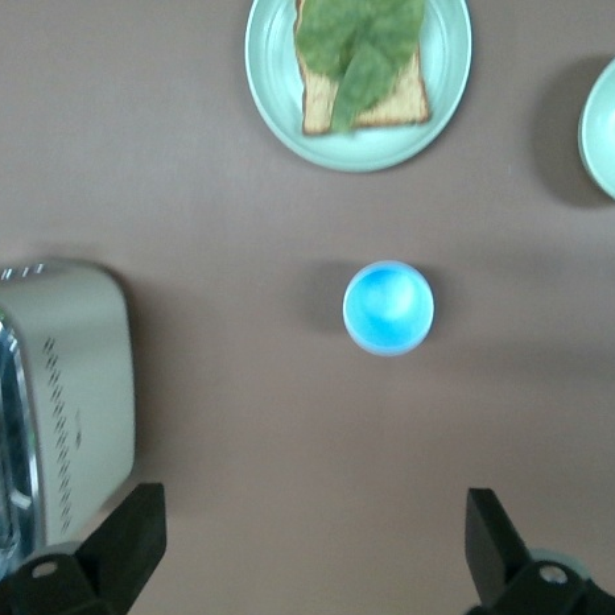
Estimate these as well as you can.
| lateral correction for the bright cup near x=389, y=306 | 2.0 in to the right |
| claw alignment to the toaster | 8.9 in to the left and 0.5 in up |
| Wrist image vertical direction from the tool axis for the bright cup near x=389, y=306 | up |
| the toaster offset from fingertips along pointing direction | 8.3 in |
| gripper advance needed to reach the bright cup near x=389, y=306 | 13.8 in |
